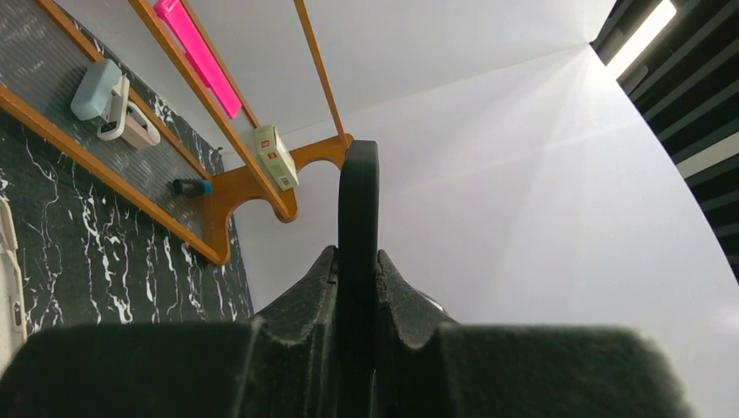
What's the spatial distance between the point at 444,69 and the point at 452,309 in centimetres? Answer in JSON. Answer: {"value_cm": 54.3}
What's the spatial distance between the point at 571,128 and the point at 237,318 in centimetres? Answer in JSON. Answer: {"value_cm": 82.7}
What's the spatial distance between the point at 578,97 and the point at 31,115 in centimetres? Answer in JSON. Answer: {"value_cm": 98.9}
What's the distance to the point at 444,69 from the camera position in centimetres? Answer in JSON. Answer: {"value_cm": 87.4}
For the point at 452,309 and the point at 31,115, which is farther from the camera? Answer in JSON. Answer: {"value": "point at 452,309"}
